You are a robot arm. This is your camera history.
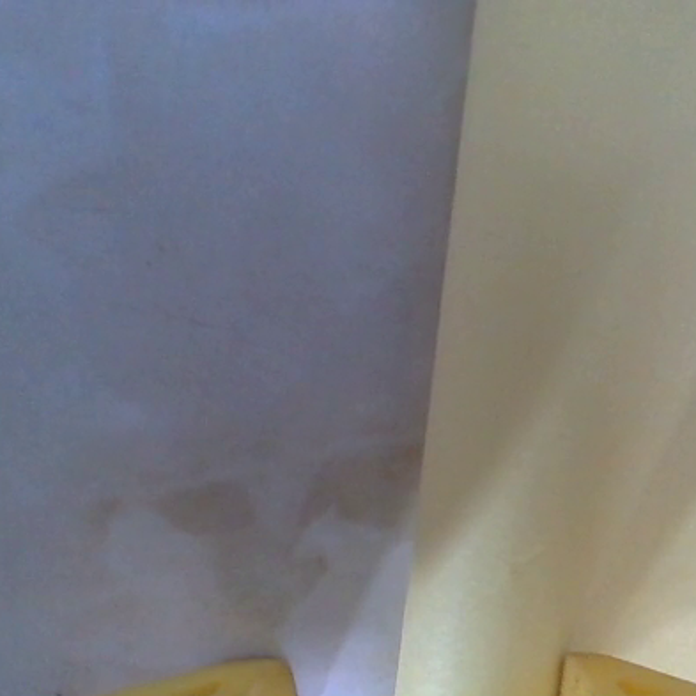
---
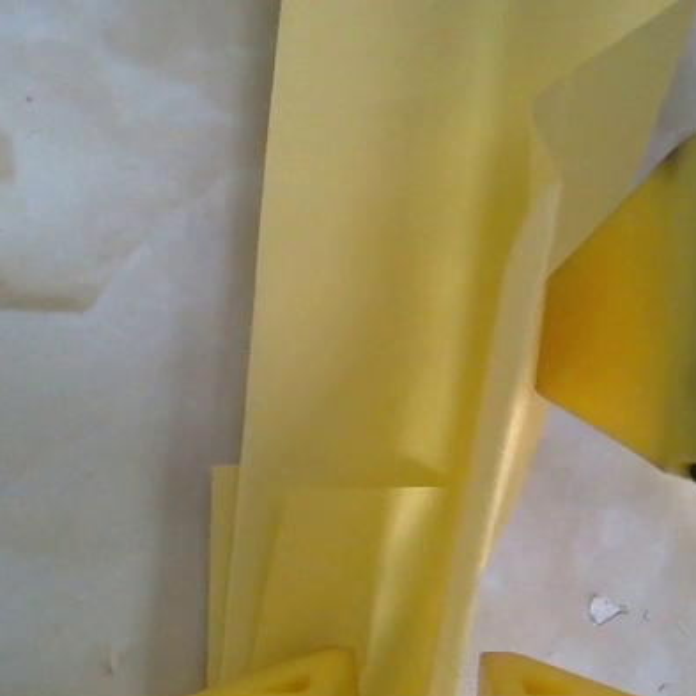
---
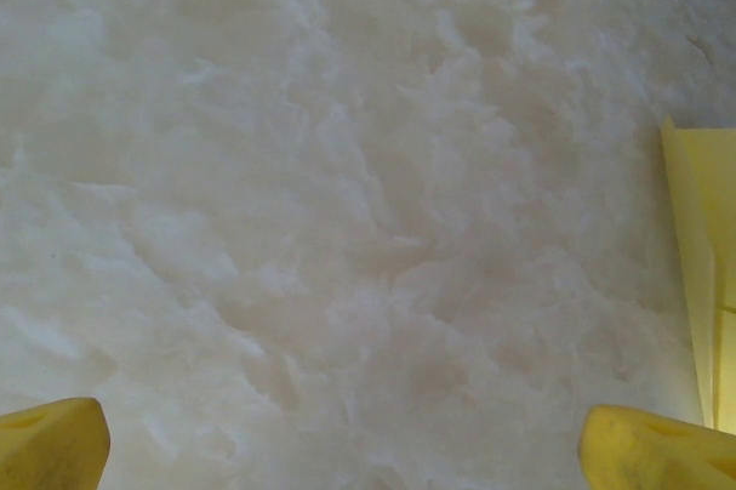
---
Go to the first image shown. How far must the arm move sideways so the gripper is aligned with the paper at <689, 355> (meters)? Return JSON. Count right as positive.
{"right_m": 0.035}
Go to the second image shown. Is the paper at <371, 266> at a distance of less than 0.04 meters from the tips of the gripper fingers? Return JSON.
{"result": false}
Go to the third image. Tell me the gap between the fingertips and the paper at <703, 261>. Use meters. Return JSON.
{"result_m": 0.264}
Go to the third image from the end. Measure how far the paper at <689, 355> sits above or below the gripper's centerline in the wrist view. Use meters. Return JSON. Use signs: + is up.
{"up_m": 0.041}
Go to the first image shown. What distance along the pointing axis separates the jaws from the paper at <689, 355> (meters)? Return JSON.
{"result_m": 0.016}
